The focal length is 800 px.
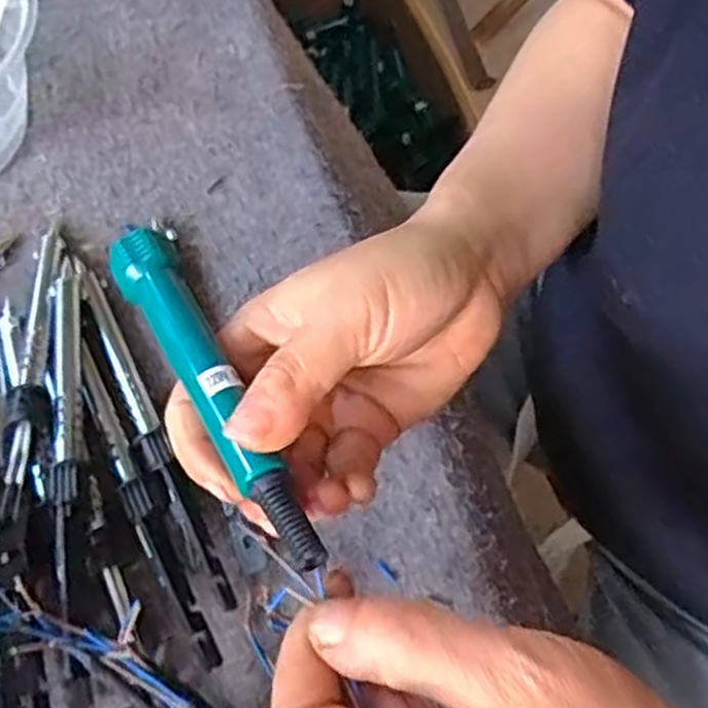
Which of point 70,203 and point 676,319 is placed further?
point 70,203

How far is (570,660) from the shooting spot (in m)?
0.201

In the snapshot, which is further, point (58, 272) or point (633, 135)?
point (58, 272)

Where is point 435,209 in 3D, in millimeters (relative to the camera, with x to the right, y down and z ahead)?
(31, -55, 303)

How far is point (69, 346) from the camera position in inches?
14.20

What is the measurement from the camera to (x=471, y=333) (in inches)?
11.69

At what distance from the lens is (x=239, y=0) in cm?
50.2

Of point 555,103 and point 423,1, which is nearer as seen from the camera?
point 555,103

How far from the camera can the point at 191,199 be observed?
0.427m

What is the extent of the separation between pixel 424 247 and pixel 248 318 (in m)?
0.067

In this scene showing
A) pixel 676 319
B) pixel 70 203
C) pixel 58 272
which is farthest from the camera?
pixel 70 203

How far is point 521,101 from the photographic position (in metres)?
0.355

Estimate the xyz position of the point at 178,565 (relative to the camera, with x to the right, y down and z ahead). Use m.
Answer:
(-0.073, 0.088, 0.337)

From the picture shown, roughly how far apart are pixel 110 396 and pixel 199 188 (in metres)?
0.129

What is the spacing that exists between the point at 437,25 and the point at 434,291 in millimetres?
1156

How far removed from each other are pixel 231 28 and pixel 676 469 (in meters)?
0.361

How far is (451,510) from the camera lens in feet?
1.159

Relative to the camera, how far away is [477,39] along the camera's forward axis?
127.1cm

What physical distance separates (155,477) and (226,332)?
0.296 ft

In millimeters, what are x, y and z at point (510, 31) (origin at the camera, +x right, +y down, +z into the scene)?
(250, -514, 1260)

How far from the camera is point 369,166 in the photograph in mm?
500

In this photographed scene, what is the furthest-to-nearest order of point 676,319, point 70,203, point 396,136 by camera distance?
point 396,136
point 70,203
point 676,319

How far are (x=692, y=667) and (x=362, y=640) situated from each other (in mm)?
332
